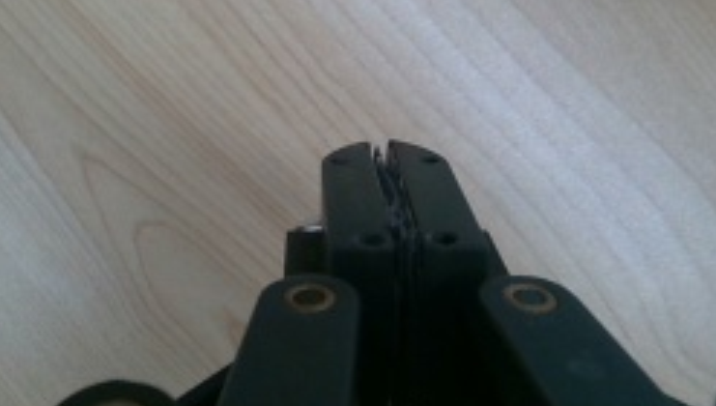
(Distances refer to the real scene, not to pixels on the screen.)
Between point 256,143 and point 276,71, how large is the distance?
0.024 meters

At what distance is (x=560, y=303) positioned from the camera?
0.074 meters

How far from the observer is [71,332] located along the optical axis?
0.655ft

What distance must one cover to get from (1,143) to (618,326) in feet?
0.663

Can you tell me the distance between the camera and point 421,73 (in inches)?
7.63

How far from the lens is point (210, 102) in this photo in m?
0.195

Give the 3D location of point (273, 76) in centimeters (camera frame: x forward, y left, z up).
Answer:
(19.4, 2.7, 4.0)

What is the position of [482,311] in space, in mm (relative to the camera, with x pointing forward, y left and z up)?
(73, -14, -12)

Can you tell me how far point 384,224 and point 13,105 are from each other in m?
0.162

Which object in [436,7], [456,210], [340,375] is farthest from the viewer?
[436,7]

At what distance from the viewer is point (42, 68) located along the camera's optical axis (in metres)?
0.196

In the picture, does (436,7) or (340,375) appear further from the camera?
(436,7)

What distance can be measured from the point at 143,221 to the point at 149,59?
2.03 inches

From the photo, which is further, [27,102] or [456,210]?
[27,102]

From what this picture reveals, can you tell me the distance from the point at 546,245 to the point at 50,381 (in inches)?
6.37

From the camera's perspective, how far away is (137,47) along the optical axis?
0.195 meters

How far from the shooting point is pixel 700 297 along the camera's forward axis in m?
0.196

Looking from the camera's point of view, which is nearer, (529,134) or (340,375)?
(340,375)

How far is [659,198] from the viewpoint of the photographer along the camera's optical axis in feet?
0.639

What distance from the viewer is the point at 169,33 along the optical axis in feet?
0.637

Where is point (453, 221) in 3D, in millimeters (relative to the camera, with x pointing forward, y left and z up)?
(88, -13, -2)

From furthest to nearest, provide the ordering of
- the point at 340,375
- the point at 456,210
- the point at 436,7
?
the point at 436,7, the point at 456,210, the point at 340,375

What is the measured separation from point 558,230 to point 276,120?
3.64 inches
